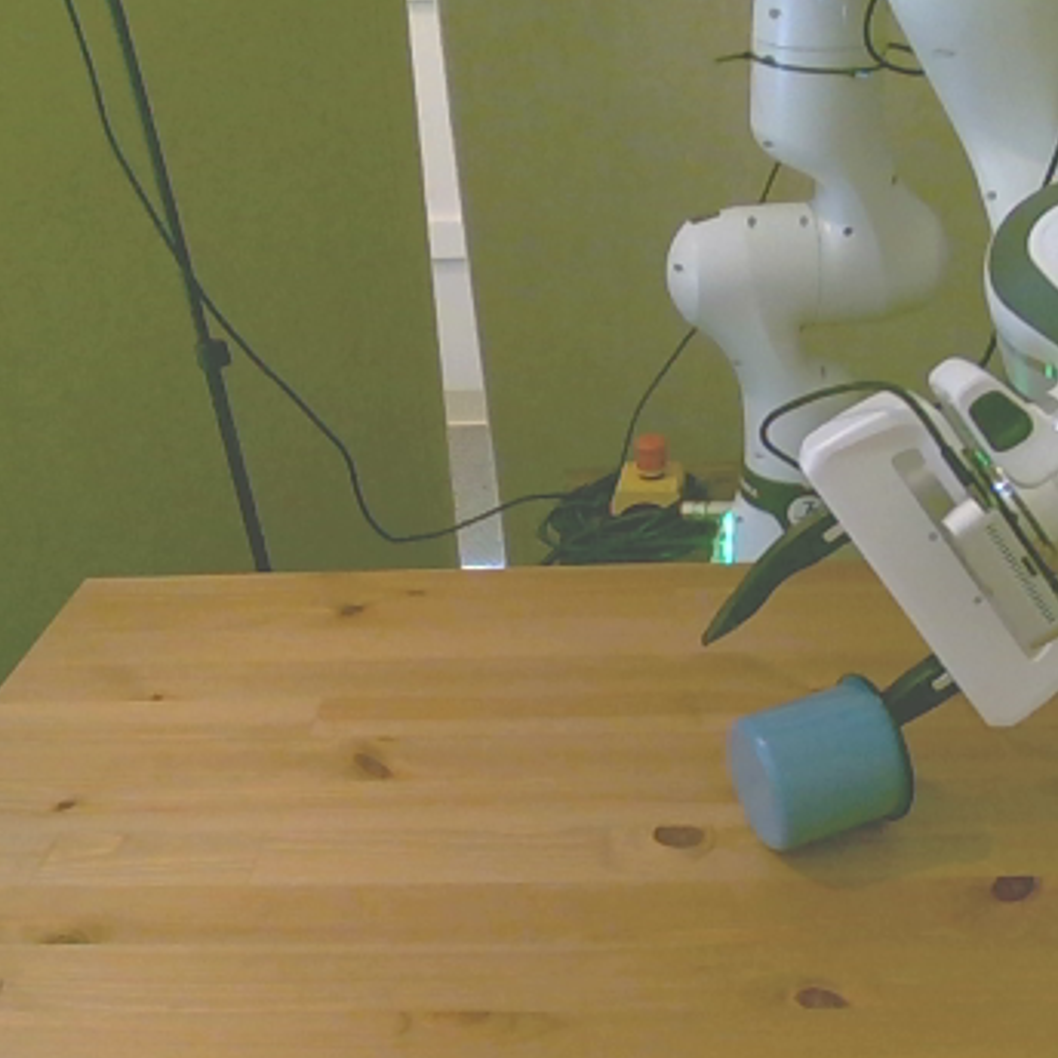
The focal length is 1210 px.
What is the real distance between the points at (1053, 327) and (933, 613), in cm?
15.8
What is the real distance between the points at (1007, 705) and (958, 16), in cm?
39.9
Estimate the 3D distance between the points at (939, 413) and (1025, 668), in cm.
15.4
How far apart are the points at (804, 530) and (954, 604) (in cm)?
9.0
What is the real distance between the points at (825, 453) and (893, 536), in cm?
5.8
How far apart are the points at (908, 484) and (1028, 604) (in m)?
0.097
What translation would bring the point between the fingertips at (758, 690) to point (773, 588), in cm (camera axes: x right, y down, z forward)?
0.5, -5.6, -3.2
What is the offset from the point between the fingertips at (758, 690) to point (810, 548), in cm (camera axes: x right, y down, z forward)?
2.4, -7.7, -4.1
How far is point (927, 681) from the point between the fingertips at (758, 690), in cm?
9.4
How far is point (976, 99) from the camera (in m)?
0.741
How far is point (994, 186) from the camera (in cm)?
76.0
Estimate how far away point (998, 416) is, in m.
0.604
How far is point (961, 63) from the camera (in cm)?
72.4
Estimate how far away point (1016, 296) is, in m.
0.630
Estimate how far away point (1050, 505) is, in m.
0.609
